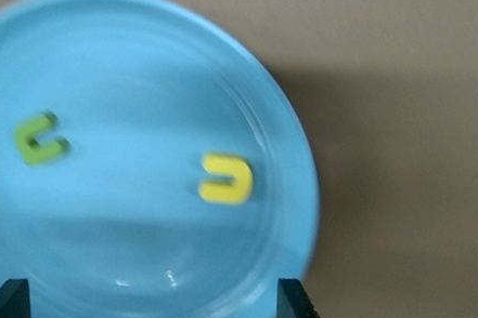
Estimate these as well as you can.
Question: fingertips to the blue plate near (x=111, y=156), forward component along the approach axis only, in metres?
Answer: 0.054

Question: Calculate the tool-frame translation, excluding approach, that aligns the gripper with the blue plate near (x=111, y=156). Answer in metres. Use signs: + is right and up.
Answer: -0.025, 0.044

